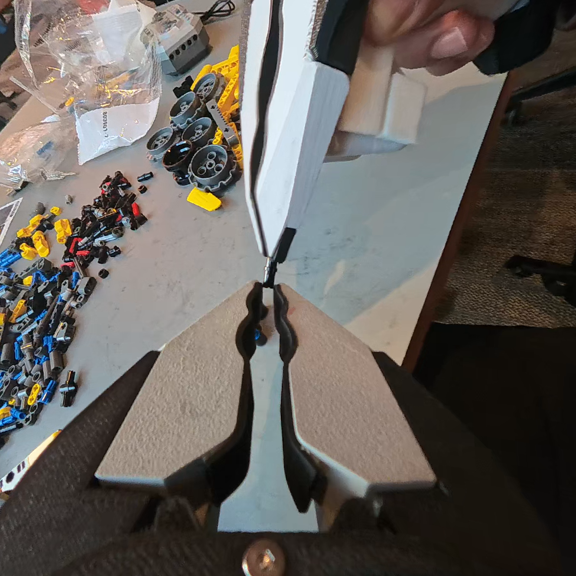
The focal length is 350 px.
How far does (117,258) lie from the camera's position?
0.931ft

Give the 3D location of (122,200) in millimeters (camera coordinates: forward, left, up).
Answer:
(318, 152, 78)

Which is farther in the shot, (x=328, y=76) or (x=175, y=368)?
(x=328, y=76)

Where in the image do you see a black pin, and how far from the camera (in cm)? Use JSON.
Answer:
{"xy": [268, 272], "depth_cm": 14.6}

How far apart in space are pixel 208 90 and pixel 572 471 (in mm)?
388

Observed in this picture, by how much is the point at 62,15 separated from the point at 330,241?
42.0 cm

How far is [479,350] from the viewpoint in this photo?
0.243 meters

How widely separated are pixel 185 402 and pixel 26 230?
0.399 meters

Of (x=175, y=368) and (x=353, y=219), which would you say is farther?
(x=353, y=219)

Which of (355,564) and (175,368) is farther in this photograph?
(175,368)

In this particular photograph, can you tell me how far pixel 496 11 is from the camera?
0.522ft

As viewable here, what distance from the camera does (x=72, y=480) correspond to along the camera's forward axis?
59 mm

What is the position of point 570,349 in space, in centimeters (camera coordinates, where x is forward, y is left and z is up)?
(22.2, -17.2, -3.9)

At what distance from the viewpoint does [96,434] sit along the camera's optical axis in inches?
2.67

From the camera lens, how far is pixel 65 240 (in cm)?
32.5

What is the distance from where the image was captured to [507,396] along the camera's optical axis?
21.5cm

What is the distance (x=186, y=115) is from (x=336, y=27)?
0.249 meters

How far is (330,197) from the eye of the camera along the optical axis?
0.229 metres
